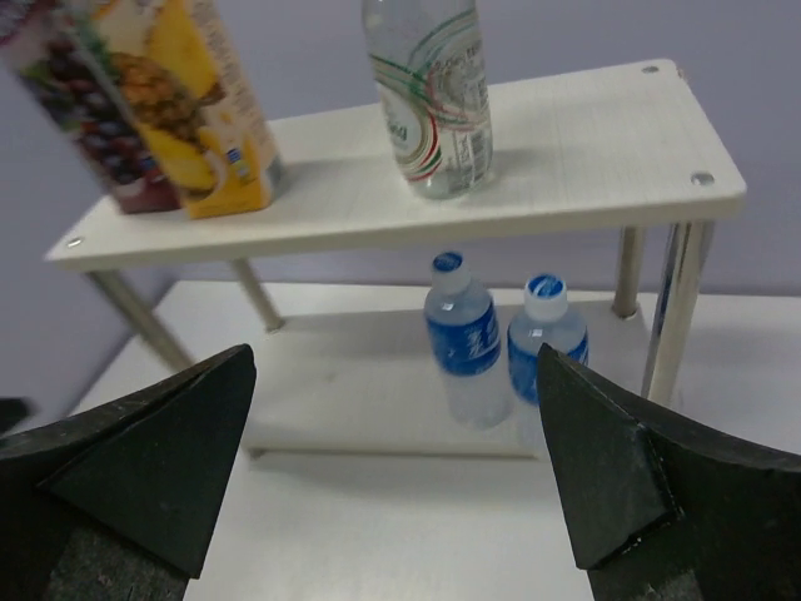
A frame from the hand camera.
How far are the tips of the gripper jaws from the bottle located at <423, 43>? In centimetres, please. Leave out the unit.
18.8
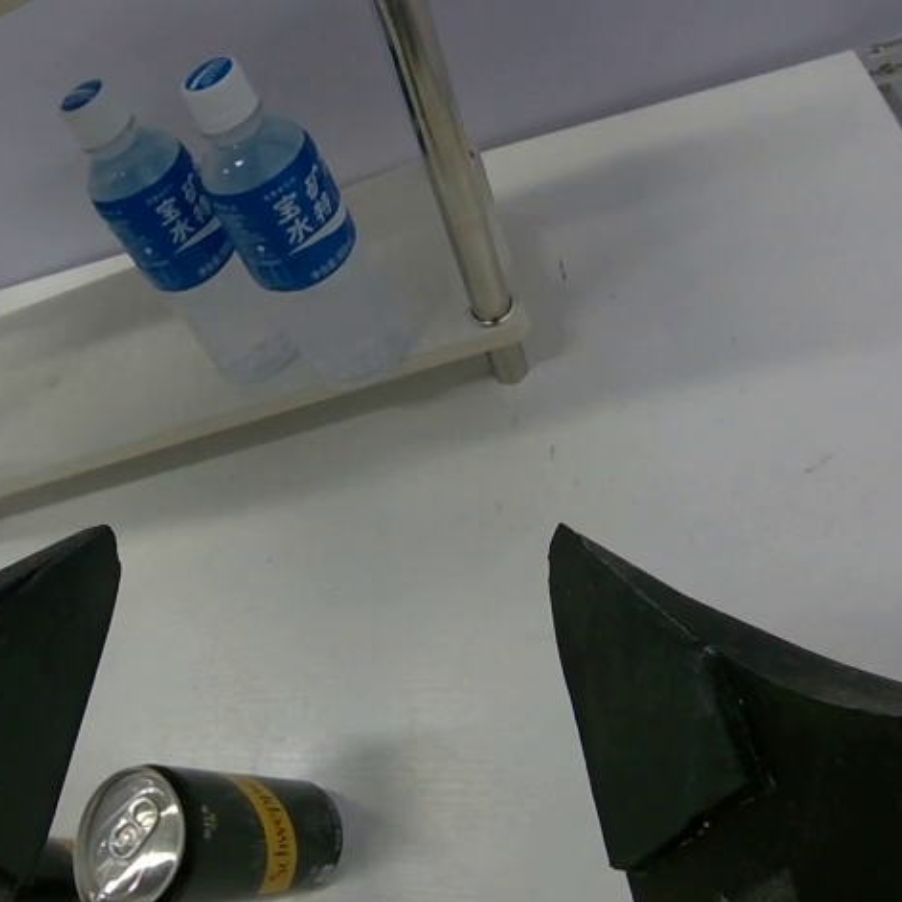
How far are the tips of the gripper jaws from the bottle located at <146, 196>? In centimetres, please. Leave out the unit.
31.7
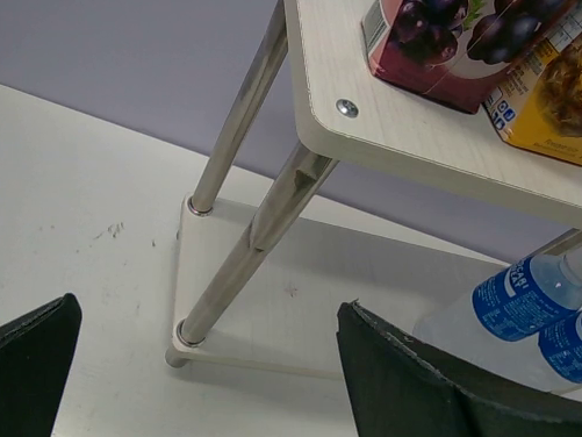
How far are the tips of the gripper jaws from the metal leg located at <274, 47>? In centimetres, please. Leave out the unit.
27.7
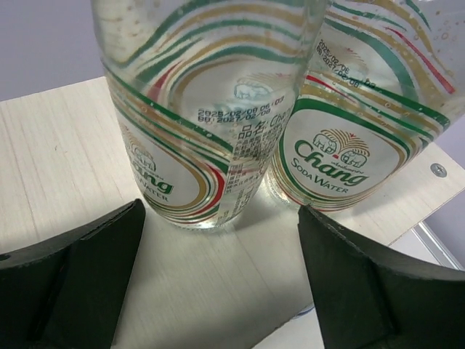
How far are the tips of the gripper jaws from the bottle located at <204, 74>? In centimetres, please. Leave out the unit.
9.3
